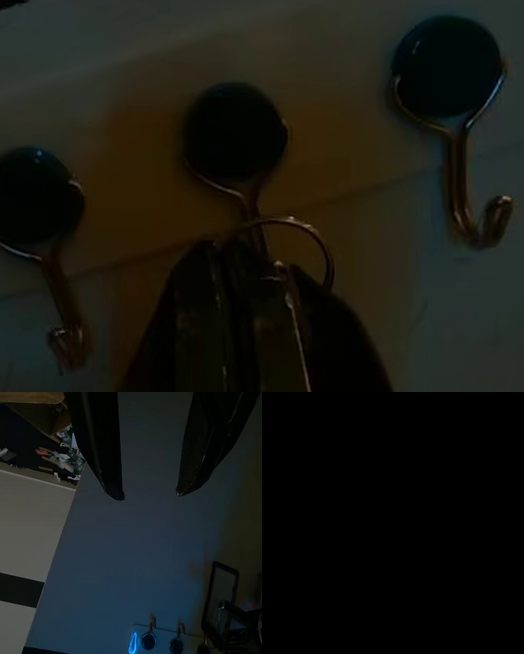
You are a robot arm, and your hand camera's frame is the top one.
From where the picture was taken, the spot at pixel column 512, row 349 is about 5.5 in away.
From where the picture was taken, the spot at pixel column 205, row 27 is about 4.4 in away.
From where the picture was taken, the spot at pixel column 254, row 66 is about 4.5 in away.
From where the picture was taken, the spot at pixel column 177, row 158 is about 4.5 in away.
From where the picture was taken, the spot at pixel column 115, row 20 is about 4.5 in away.
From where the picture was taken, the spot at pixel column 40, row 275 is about 4.6 in away.
